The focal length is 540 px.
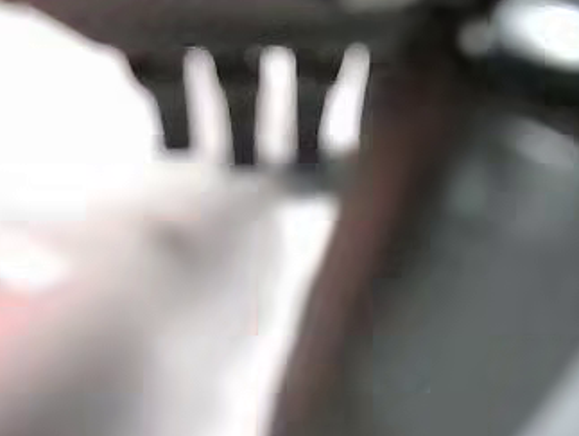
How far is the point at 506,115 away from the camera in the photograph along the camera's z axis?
6.1 centimetres

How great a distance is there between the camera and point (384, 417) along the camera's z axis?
0.087 meters

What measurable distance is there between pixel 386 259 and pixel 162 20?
41 mm

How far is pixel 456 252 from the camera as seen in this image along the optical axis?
0.067 metres

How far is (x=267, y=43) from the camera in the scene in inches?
2.57

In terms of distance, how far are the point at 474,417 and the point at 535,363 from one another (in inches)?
0.57

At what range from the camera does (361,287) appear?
0.077 metres

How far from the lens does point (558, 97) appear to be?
0.066m

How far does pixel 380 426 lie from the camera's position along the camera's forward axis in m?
0.088

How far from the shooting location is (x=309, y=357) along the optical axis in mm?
91

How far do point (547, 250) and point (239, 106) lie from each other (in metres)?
0.092

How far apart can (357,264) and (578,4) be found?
0.133 feet

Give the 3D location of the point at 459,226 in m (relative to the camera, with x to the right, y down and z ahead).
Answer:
(0.020, 0.001, 0.065)

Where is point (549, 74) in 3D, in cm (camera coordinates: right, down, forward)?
(3.1, -1.7, 6.6)

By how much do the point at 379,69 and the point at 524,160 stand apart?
0.022 metres

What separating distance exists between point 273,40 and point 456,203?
0.029 m

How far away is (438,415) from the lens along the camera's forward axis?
85 mm

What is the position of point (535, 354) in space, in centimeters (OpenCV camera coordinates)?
(3.4, 1.9, 7.5)
